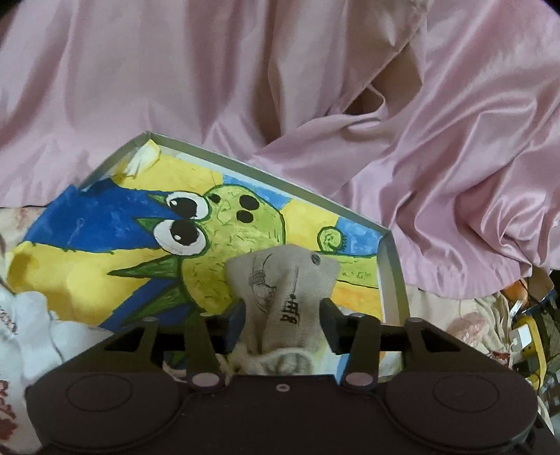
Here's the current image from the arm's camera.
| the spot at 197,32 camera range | 232 millimeters. |
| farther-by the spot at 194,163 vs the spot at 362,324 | 214 millimeters. |
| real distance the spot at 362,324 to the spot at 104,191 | 265 millimeters. |
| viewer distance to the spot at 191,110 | 318 millimeters. |
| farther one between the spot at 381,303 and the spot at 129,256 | The spot at 381,303. |
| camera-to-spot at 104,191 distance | 224 millimeters. |
